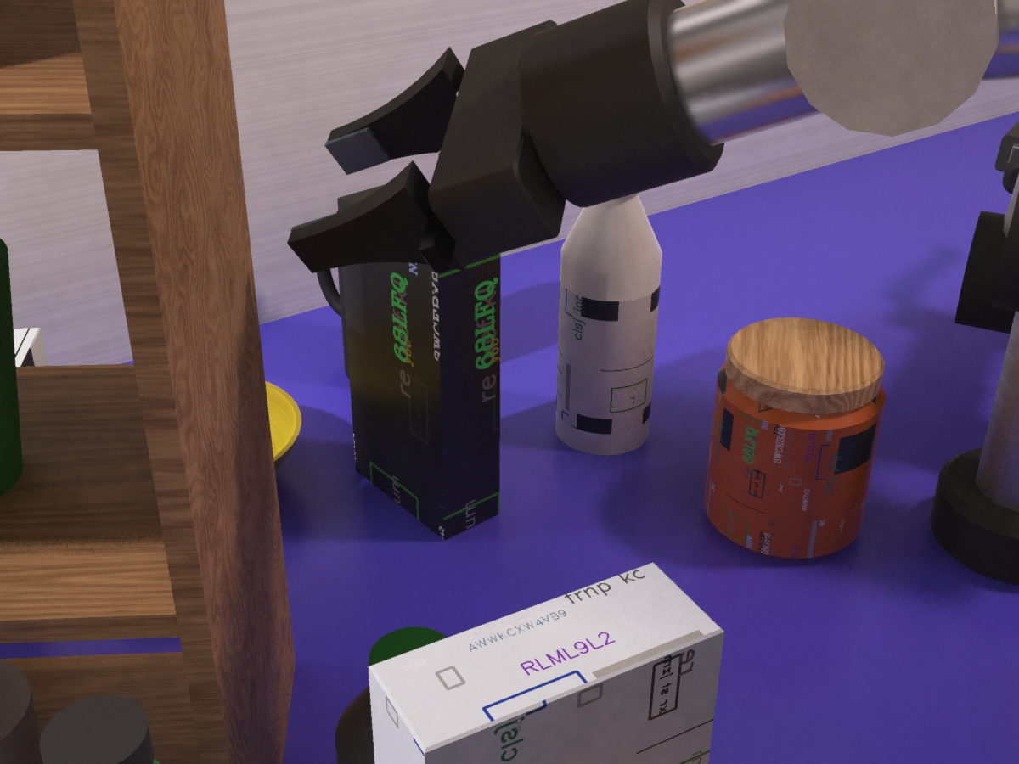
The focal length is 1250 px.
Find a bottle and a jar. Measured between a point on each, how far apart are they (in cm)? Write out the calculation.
Bottle: pixel (607, 328), depth ≈ 70.0 cm
Jar: pixel (794, 437), depth ≈ 61.5 cm
Offset across the image ≈ 10.3 cm
Depth offset = 70.0 - 61.5 = 8.5 cm
Straight-line distance = √(offset across the image² + depth offset²) = √(10.3² + 8.5²) = 13.4 cm
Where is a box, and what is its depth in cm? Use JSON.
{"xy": [426, 384], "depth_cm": 63.2}
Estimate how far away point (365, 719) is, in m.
0.430
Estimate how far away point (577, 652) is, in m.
0.340
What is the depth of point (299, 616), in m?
0.619
